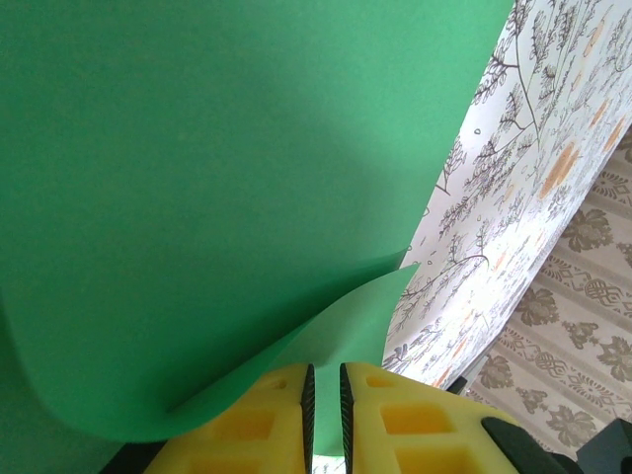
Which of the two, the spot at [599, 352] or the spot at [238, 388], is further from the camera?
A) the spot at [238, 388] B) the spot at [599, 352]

B)

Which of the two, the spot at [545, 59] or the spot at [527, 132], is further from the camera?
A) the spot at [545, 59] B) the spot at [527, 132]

B)

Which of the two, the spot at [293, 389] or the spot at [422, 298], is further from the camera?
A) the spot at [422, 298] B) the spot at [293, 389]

A)

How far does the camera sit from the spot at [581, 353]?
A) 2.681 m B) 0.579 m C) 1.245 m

B)

